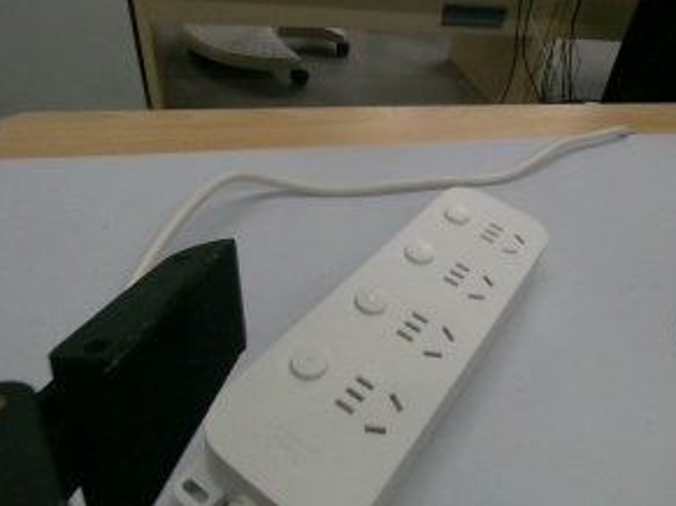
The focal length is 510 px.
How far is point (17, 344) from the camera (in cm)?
21.5
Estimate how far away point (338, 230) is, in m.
0.305
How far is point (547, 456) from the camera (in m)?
0.219
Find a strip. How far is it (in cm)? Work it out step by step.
Position in the image: (382, 340)
Edges: (298, 322), (435, 415)
Span in pixels = sqrt((435 - 298)^2 + (415 - 322)^2) = 166 px
Real span ≈ 6.7 cm
Distance from the camera = focal length * real span / span in pixels = 510 * 6.7 / 166 = 20.6 cm
